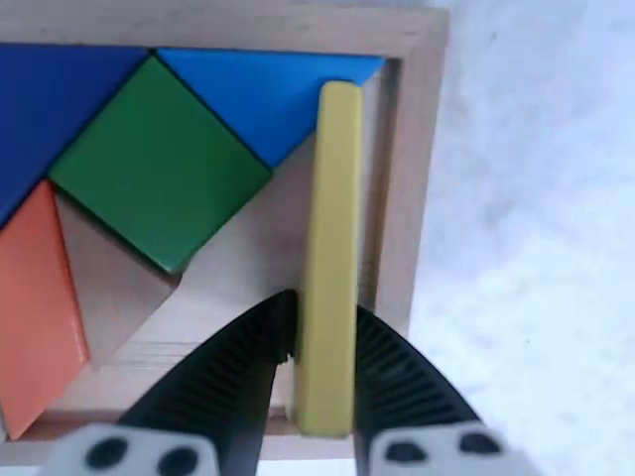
How far off is the spot at column 261, row 79 from whoever took this picture?

0.098 m

Please determine how far apart the spot at column 28, row 186 and the spot at column 186, row 27 are.

0.049 m

What's the camera depth reading for the spot at column 63, row 215?

0.101 m

